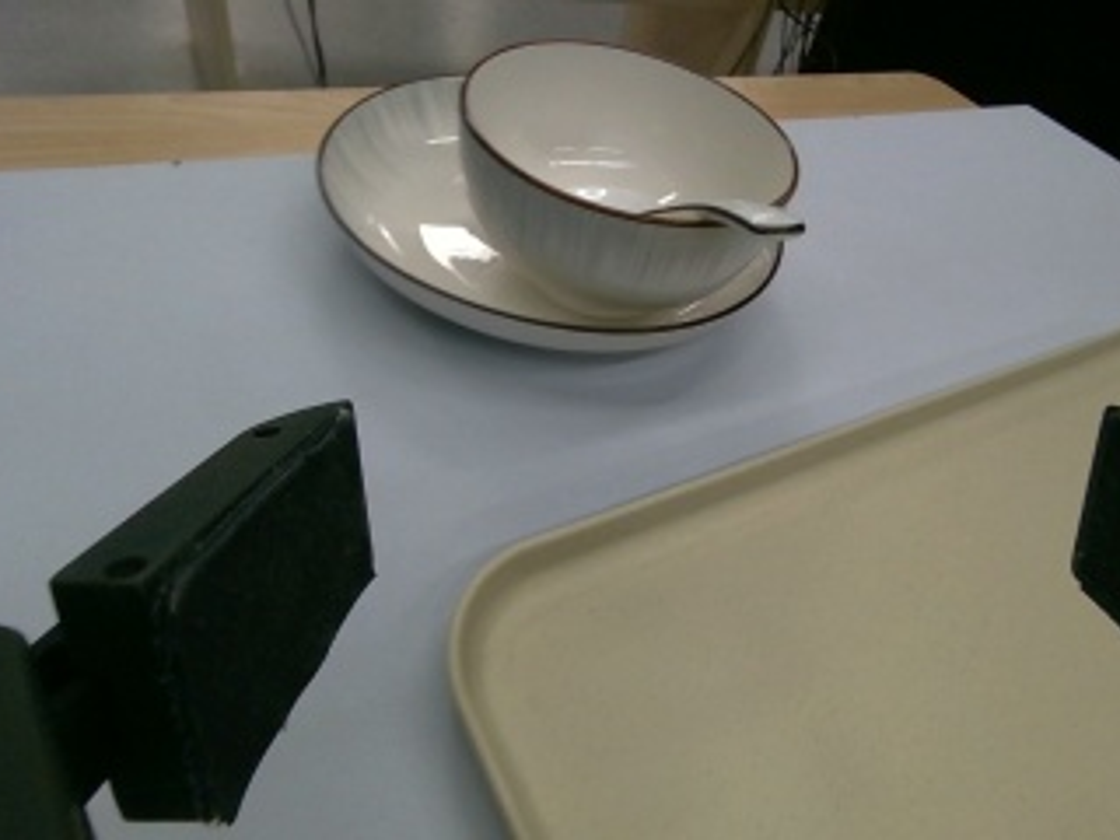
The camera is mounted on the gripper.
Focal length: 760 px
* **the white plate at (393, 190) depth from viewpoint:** 30.1 cm
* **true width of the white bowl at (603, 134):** 10.9 cm
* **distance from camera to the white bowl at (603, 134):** 29.5 cm
